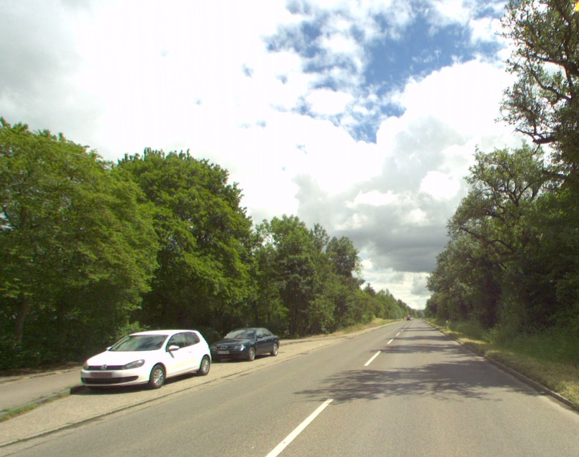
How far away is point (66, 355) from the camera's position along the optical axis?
88.0 ft

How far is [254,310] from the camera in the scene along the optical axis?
48068 mm

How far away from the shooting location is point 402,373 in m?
11.1

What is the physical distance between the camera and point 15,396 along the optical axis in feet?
37.0

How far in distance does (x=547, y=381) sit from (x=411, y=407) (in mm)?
3181

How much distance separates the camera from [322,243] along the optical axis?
4750 centimetres

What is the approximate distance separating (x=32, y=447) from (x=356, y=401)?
15.3ft

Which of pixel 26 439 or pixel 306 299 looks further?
pixel 306 299

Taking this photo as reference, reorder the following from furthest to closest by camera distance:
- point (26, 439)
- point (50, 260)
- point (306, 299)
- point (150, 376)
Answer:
point (306, 299), point (50, 260), point (150, 376), point (26, 439)

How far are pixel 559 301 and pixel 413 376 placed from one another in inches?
402

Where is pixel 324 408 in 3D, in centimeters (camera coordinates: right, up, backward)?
(55, -299, -715)

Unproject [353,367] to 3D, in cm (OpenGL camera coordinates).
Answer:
(190, -418, -1291)

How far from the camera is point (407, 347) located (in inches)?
813

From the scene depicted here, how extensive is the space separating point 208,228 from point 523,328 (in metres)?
24.7

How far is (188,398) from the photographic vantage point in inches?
399

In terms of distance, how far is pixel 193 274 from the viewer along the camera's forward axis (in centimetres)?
3390

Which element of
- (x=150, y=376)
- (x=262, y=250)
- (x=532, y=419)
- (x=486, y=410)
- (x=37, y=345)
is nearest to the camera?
(x=532, y=419)

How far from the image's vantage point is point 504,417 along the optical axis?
559 centimetres

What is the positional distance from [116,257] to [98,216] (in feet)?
7.04

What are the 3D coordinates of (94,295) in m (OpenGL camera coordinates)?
(-10.72, -4.13, -28.88)

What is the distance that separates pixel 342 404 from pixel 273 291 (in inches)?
1638

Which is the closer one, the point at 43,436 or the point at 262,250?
the point at 43,436

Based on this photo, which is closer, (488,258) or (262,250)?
(488,258)
